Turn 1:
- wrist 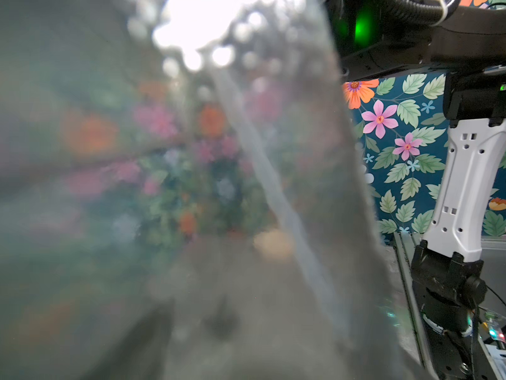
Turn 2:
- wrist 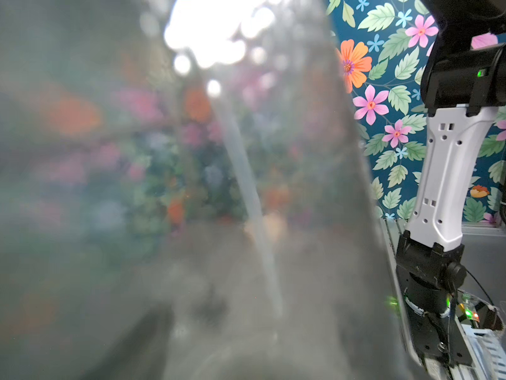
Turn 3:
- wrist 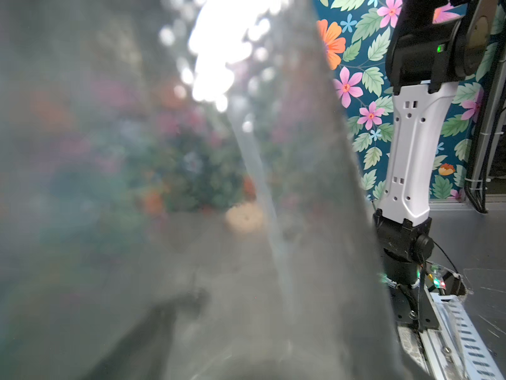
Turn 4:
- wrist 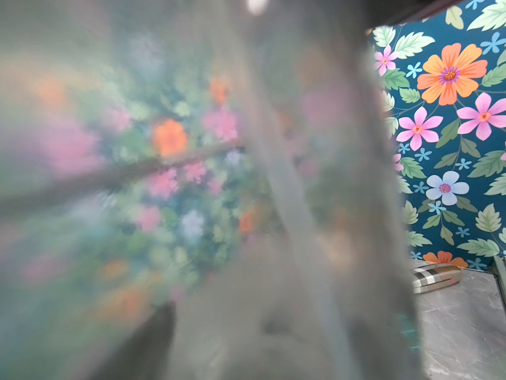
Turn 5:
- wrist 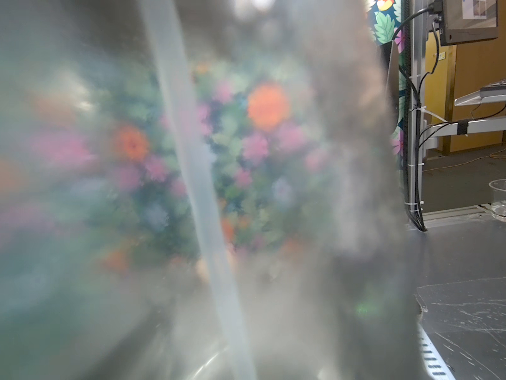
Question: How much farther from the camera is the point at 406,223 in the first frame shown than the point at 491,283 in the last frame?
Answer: 0.188 meters.

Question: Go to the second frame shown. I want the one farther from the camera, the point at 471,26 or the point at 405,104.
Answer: The point at 405,104.

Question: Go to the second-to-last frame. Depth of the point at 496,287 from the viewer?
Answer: 0.455 meters.

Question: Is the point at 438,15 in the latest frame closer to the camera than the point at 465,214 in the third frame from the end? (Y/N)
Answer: Y.

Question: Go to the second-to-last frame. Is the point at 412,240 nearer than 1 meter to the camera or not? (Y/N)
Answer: Y.

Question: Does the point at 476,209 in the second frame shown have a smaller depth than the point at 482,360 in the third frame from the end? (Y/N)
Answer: N.

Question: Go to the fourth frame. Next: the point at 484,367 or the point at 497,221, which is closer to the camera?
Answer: The point at 484,367.

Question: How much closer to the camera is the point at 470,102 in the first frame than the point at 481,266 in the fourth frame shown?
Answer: 0.265 meters.

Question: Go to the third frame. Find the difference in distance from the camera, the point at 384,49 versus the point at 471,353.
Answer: 0.233 meters.

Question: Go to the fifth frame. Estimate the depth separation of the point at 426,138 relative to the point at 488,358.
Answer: 0.261 meters.

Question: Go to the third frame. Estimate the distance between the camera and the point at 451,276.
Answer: 0.410 meters.

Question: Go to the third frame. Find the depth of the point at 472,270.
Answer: 0.416 meters.

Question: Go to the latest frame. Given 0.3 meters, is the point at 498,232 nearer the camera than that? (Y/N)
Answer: N.

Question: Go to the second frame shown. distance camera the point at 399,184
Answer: 0.632 meters.

